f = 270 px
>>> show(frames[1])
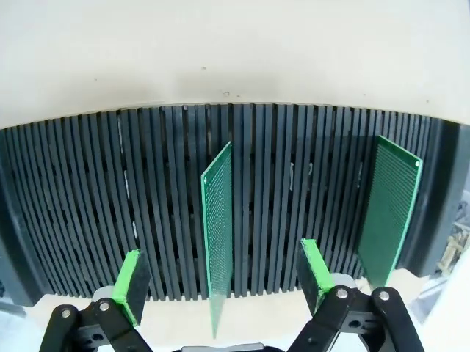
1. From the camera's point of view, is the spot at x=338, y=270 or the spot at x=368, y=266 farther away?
The spot at x=338, y=270.
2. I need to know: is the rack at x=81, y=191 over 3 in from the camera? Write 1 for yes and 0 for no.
1
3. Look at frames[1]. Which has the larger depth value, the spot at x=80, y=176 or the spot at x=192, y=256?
The spot at x=192, y=256.
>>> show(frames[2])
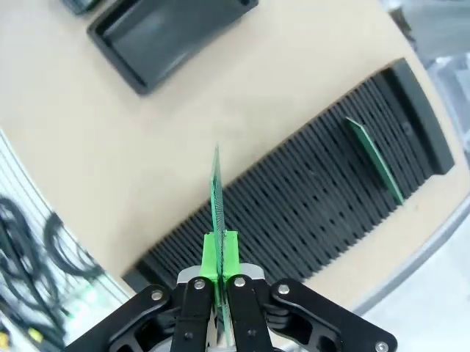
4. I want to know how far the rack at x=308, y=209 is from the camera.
Approximately 13.2 in.
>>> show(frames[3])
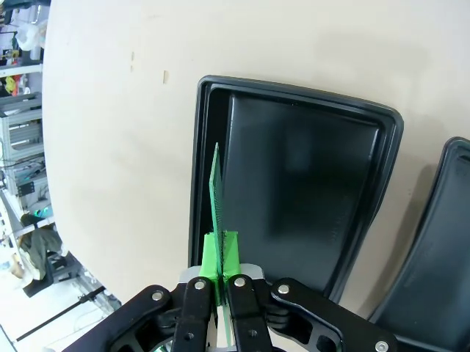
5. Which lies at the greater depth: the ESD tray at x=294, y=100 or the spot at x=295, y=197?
The spot at x=295, y=197.
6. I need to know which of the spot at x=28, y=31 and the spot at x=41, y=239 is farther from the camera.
The spot at x=41, y=239.
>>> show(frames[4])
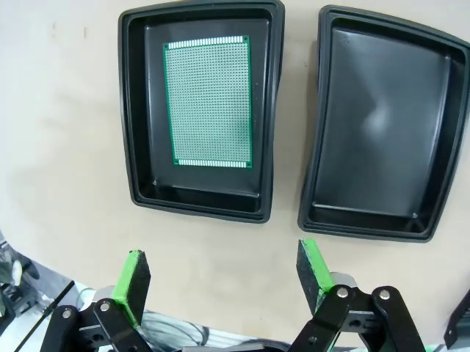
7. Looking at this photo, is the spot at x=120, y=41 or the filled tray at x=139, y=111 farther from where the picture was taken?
The filled tray at x=139, y=111.
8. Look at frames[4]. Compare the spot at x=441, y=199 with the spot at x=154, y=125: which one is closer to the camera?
The spot at x=441, y=199.
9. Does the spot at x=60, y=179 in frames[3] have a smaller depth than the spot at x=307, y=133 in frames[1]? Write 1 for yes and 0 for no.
0
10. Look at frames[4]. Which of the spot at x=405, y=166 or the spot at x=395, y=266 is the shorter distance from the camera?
The spot at x=405, y=166.
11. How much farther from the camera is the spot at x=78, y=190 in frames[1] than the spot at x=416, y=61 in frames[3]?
2.1 in.
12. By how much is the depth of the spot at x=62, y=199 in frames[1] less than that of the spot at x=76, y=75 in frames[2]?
5.1 in.
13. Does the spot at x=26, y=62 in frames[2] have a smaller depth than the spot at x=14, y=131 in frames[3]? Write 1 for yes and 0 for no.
1
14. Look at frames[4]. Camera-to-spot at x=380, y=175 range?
Approximately 8.8 in.
